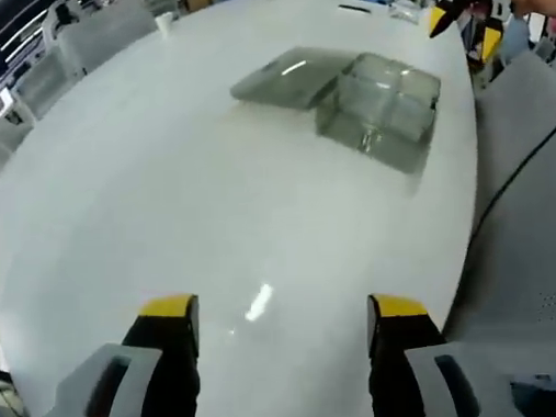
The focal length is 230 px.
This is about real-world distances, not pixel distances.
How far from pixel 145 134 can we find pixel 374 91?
0.304 m

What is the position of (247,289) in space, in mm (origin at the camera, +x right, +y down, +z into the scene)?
(-24, 63, 173)

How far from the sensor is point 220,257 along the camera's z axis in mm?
188

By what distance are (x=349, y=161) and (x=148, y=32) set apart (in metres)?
1.253

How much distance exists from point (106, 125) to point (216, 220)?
0.327 meters

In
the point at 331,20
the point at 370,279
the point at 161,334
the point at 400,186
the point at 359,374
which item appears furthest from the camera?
the point at 331,20

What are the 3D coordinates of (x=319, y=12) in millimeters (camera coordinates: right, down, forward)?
(132, -613, 532)

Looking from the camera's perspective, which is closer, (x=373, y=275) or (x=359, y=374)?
(x=359, y=374)

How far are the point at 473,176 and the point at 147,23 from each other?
1384 millimetres

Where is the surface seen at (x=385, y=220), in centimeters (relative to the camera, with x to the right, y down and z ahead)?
(9.4, 1.1, 18.8)

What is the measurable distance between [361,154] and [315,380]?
0.691ft

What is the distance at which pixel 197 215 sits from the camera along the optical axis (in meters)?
0.209

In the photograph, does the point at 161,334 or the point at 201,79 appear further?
the point at 201,79

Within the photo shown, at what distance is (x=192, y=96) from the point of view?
317mm

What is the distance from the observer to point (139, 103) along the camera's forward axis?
337 millimetres

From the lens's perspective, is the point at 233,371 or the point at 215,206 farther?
the point at 215,206

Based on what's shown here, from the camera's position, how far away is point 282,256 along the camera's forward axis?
183mm

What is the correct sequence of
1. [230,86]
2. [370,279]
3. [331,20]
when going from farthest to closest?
[331,20] → [230,86] → [370,279]

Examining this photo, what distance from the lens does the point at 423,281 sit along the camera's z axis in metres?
0.157

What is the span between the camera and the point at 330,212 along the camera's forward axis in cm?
19.8

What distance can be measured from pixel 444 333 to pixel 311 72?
1.104ft

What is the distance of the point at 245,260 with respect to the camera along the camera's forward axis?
0.604 feet

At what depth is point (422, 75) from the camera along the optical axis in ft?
0.747
